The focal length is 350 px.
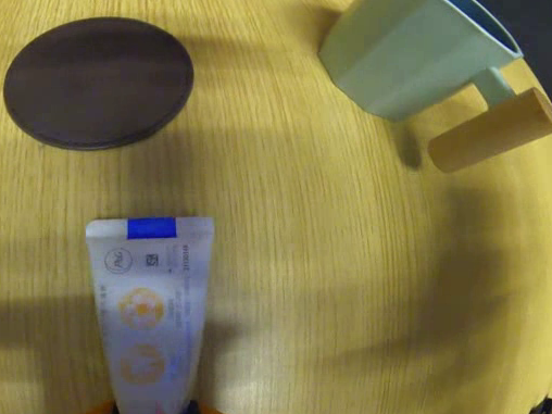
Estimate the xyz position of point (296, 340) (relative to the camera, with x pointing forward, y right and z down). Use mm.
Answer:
(149, 12, 67)

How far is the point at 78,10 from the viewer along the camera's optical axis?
0.150 meters

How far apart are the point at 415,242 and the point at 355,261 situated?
0.151 ft

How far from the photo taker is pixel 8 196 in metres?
0.114

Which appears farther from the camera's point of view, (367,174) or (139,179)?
(367,174)

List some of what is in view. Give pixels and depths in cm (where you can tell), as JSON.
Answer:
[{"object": "white toothpaste tube", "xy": [149, 317]}, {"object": "pale green cup", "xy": [408, 40]}, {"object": "dark round coaster", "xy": [98, 82], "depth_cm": 14.0}]

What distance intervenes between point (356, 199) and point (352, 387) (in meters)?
0.107

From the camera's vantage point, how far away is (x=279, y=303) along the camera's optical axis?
150 millimetres

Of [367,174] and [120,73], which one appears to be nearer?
[120,73]

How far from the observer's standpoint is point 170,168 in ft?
0.477

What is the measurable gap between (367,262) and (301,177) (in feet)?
0.187

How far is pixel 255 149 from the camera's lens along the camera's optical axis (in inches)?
6.36

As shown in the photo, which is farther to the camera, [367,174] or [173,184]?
[367,174]

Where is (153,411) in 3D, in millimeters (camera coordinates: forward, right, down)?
(102, -40, 85)

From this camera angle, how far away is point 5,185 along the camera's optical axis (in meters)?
0.114

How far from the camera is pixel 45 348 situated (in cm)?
10.5

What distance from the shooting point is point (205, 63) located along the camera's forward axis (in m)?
0.167

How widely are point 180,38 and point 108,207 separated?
11.5 centimetres
